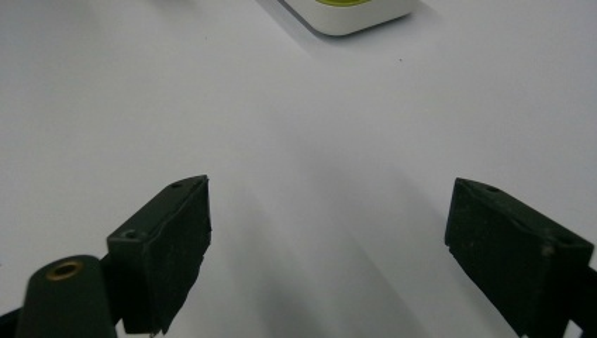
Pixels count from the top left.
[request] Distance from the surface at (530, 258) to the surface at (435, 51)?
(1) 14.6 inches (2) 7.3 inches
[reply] (2) 7.3 inches
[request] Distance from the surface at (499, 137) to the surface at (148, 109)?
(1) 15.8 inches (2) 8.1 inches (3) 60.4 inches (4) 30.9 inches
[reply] (2) 8.1 inches
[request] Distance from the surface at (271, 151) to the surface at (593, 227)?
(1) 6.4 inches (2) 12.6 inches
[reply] (1) 6.4 inches
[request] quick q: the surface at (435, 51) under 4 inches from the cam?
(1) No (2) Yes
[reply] (1) No
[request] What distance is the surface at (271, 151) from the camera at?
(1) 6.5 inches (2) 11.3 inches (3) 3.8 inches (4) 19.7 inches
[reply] (1) 6.5 inches
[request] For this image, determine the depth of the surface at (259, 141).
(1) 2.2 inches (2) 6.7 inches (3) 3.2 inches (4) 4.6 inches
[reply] (2) 6.7 inches
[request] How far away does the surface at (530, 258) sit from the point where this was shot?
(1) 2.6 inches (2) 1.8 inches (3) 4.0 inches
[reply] (1) 2.6 inches
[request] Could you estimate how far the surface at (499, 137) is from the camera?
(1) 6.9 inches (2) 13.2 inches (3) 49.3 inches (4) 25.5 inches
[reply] (1) 6.9 inches
